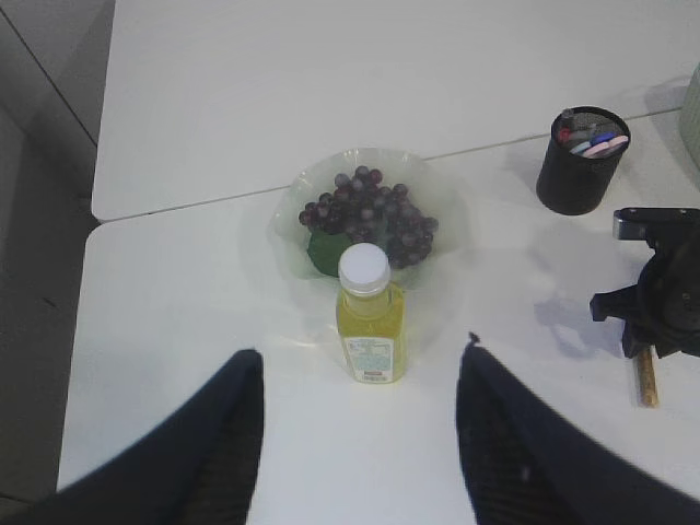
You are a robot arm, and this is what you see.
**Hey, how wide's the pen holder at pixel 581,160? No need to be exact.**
8cm

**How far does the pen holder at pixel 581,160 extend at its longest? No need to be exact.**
13cm

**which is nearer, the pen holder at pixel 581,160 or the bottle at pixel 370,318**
The bottle

